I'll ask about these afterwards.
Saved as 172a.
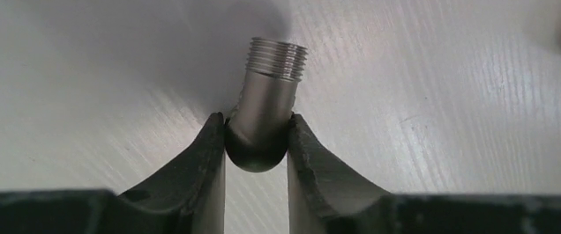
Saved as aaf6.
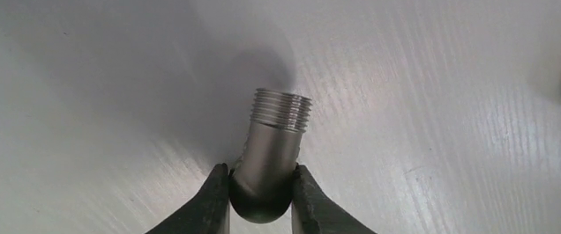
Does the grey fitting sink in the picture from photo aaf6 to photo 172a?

no

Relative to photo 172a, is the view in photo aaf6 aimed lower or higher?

higher

